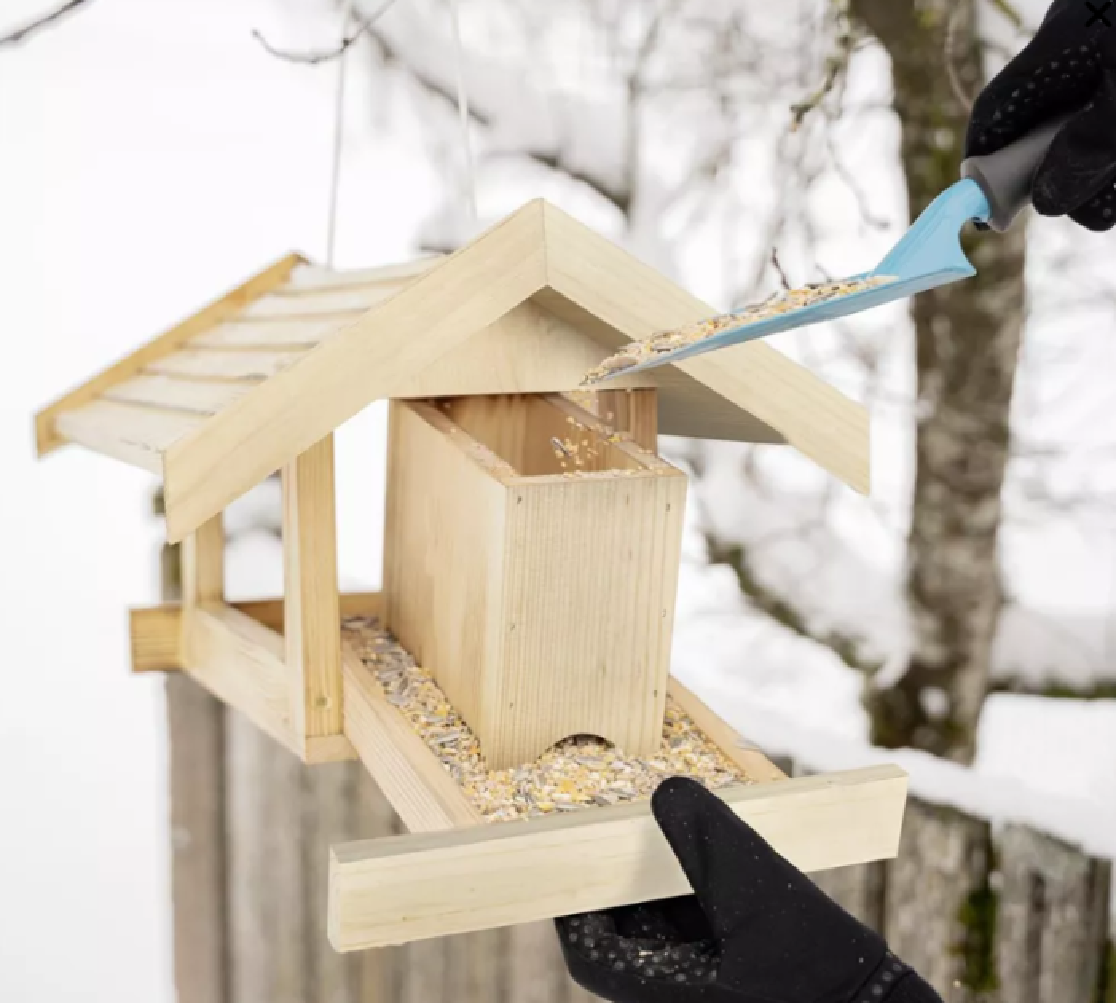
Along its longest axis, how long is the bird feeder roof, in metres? 0.357 metres.
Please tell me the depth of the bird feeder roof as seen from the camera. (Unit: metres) 0.819 metres.
